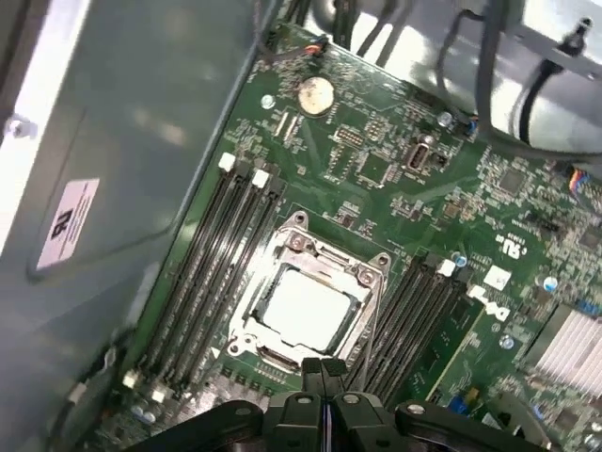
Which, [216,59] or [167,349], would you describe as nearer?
[216,59]

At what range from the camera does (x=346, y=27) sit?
0.708ft

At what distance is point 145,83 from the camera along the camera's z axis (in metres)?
0.122

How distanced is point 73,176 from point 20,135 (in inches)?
1.47

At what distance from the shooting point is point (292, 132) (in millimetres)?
218

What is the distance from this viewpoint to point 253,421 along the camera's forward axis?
0.103 m

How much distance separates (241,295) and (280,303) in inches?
1.05

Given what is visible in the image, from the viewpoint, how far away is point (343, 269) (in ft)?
0.733

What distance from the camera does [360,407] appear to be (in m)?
0.108

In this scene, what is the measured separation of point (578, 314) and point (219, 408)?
221 millimetres

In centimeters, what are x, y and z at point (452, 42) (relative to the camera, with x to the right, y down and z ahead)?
(9.1, -11.1, 21.8)

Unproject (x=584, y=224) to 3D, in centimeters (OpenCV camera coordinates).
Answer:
(16.9, -0.4, 21.8)

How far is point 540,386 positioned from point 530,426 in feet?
0.211

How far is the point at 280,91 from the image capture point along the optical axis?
21.5cm

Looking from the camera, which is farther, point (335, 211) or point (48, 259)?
point (335, 211)

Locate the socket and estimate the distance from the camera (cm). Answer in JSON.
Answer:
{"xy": [282, 258], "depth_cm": 22.4}

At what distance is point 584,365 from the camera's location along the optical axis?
223mm
